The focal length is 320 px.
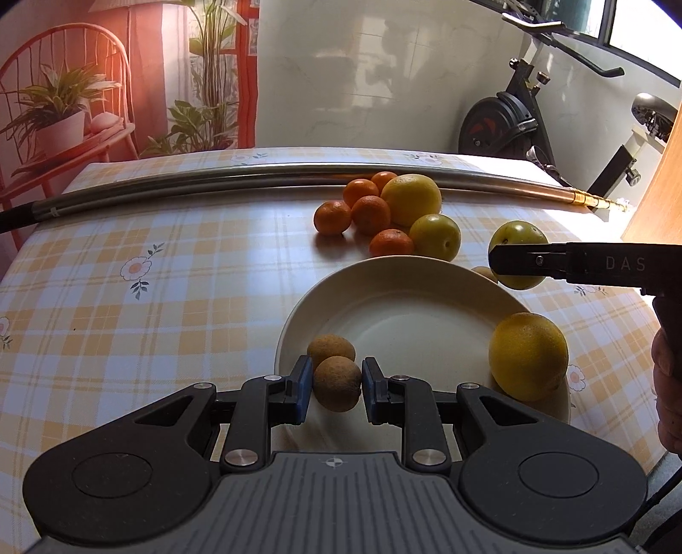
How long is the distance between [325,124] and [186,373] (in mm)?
1394

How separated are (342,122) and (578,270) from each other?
1443 millimetres

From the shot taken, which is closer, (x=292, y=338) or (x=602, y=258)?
(x=602, y=258)

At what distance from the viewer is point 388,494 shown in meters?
0.049

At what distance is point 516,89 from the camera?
0.934m

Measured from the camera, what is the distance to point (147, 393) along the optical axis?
0.170 metres

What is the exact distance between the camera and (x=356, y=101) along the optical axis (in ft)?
4.179

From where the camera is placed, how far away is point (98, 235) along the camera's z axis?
0.882 ft

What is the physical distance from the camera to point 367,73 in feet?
3.870

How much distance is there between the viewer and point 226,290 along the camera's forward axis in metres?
0.239

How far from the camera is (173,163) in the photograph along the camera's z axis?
39.8 centimetres

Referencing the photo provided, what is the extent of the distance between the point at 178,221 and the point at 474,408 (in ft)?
1.022

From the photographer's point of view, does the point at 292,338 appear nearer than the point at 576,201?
Yes

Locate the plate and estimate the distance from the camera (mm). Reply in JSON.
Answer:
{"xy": [384, 277], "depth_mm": 237}

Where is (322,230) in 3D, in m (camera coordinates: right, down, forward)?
(-0.012, -0.052, 0.283)

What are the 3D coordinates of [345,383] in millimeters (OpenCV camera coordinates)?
(5, 42, 136)

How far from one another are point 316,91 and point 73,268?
4.233 ft

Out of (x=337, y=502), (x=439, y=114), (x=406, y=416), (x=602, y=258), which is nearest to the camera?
(x=337, y=502)
